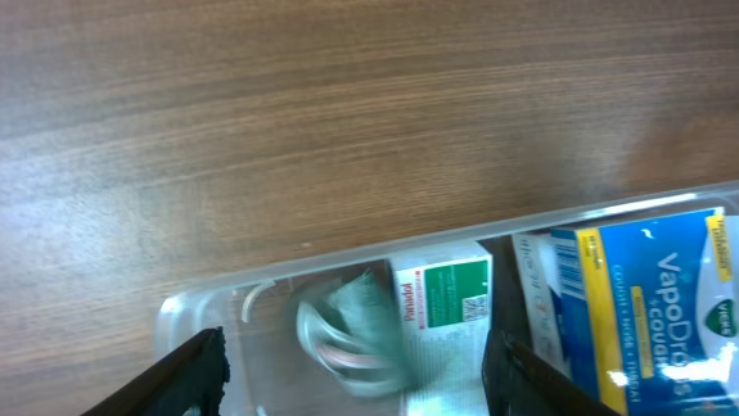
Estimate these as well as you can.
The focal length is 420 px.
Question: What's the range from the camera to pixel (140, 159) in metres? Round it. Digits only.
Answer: 0.26

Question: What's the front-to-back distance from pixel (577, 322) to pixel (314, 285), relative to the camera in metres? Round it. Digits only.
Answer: 0.05

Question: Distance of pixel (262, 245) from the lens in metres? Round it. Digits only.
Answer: 0.27

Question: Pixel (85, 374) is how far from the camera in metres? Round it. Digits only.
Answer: 0.25

